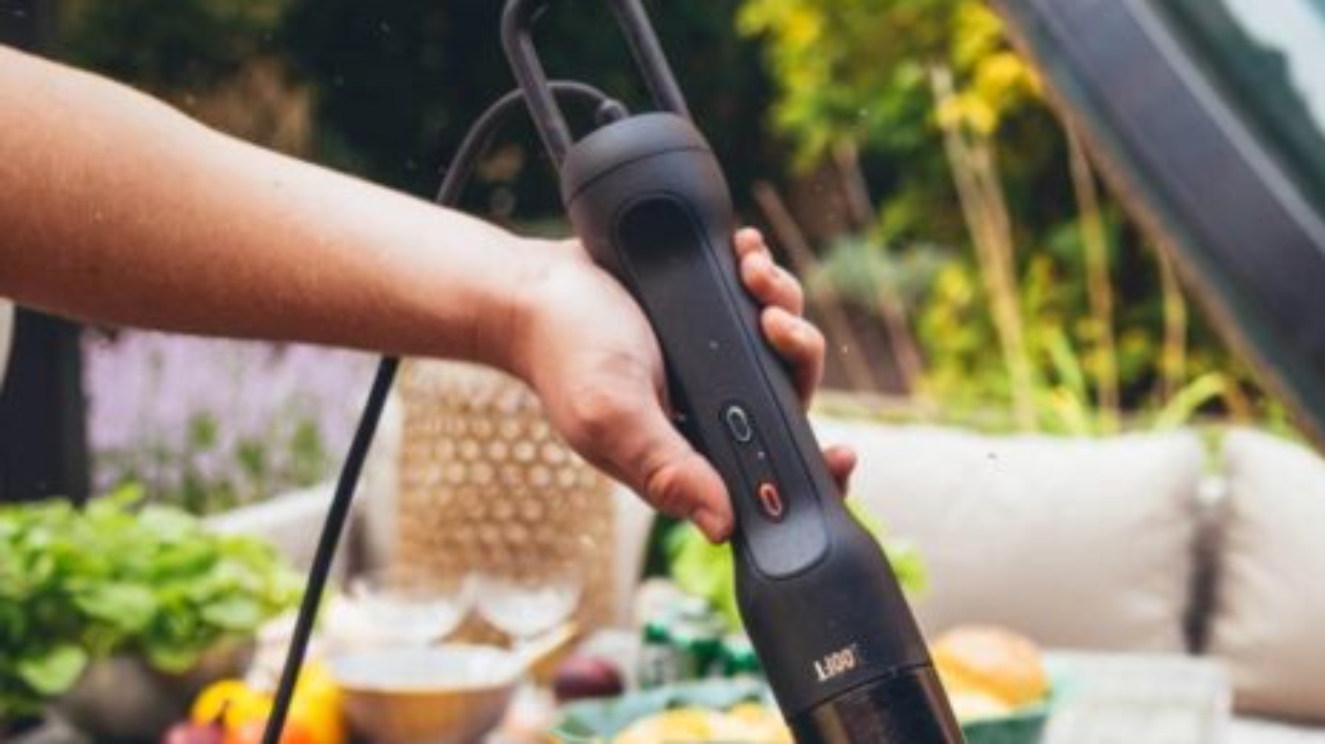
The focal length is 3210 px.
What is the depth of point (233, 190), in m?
1.24
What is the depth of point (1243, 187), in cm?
97.9
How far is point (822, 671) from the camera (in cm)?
118.8
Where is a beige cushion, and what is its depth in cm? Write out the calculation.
Pixel: (1040, 527)
Opposite edges: (819, 436), (1191, 570)
Apparent span = sqrt((1191 - 819)^2 + (570 - 436)^2) = 395 px
Real span ≈ 37.1 cm
Distance = focal length * real span / apparent span = 3210 * 37.1 / 395 = 301.5 cm
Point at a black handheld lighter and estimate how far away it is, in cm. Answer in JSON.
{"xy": [845, 648], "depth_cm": 118.9}
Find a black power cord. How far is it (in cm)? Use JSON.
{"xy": [344, 502], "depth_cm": 136.7}
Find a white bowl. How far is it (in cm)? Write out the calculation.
Pixel: (424, 699)
Opposite edges: (341, 699), (516, 688)
Apparent span = sqrt((516 - 341)^2 + (699 - 688)^2) = 175 px
Real span ≈ 11.7 cm
Distance = focal length * real span / apparent span = 3210 * 11.7 / 175 = 214.6 cm
